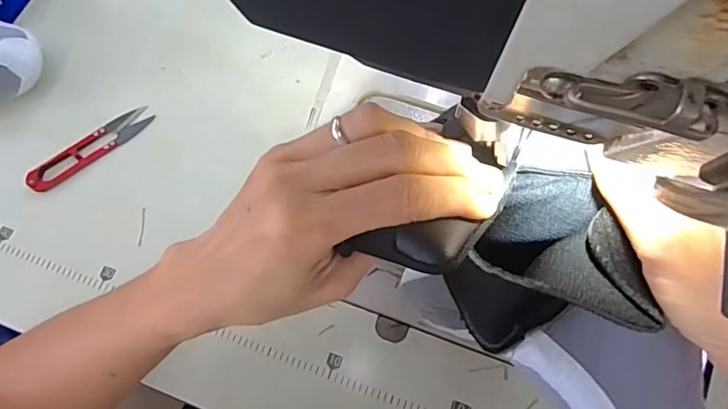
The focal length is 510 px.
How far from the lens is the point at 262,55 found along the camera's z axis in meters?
0.495

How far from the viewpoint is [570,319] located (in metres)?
0.241

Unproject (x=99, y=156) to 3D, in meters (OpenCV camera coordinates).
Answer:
(-0.238, -0.043, 0.447)

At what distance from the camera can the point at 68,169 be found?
43.8cm

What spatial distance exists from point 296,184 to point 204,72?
0.340 meters

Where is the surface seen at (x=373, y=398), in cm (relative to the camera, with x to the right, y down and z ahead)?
(0.7, 14.7, 39.2)

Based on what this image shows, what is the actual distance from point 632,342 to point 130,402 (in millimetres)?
1093

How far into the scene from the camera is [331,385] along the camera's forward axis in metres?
0.391

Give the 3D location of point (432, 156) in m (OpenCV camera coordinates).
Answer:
(0.027, -0.019, 0.204)

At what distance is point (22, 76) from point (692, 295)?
0.496 metres

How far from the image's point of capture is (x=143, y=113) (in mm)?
460

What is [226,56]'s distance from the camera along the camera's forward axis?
19.23 inches

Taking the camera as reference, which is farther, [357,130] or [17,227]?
[17,227]

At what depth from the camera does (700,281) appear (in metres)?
0.194

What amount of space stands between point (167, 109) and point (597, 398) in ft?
1.337

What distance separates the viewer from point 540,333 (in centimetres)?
23.9

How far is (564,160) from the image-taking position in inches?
9.64

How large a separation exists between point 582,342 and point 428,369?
17.5cm

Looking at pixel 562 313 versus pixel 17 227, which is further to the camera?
pixel 17 227

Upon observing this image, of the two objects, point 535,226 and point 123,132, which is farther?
point 123,132

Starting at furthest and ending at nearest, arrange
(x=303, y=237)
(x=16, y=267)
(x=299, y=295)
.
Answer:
(x=16, y=267) > (x=299, y=295) > (x=303, y=237)

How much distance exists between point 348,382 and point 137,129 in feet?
0.955

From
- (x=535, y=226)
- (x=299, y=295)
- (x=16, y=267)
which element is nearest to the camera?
(x=299, y=295)
